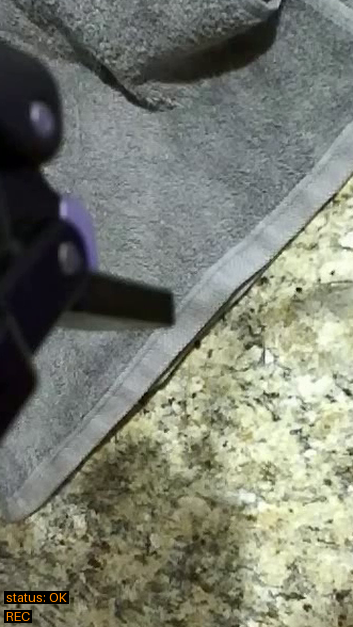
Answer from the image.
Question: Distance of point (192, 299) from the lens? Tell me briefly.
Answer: Roughly 17.5 in from the viewpoint.

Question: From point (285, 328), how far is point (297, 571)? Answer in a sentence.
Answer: That's roughly 5.8 in.

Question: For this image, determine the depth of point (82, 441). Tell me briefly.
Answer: About 19.6 in.

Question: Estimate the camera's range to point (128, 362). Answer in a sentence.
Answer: It's 19.1 in away.

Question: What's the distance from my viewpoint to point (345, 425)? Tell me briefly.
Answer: Somewhere near 17.5 in.

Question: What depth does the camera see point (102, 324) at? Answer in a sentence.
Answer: The camera is 5.6 in from point (102, 324).

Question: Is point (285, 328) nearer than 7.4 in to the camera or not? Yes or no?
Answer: no

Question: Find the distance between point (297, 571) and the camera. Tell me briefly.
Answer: 18.1 in from the camera.

